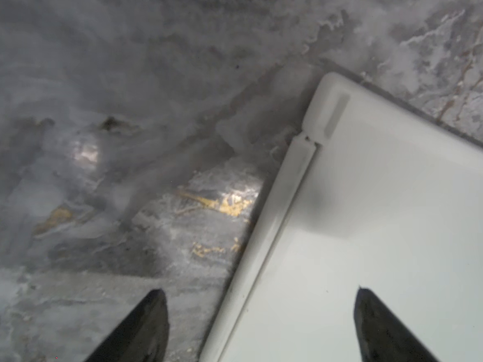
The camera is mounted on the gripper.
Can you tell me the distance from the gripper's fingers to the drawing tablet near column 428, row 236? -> The drawing tablet near column 428, row 236 is 8.7 centimeters away.
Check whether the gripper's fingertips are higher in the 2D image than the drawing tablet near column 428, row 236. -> No.
